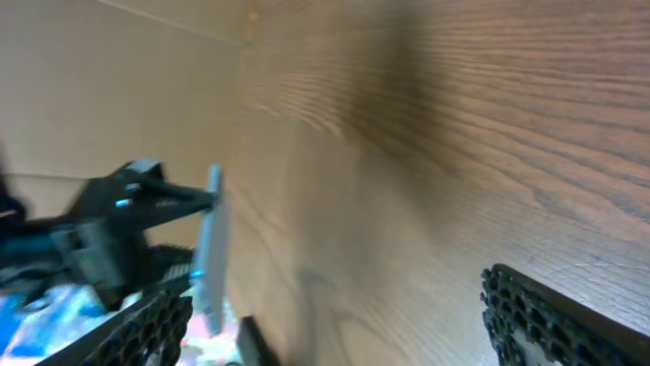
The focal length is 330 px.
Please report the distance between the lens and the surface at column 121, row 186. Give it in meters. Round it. 0.25m.
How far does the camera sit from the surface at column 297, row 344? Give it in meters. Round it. 0.49m.
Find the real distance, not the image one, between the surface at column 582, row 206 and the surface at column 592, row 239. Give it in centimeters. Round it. 2cm.
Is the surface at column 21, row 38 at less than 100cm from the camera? Yes.
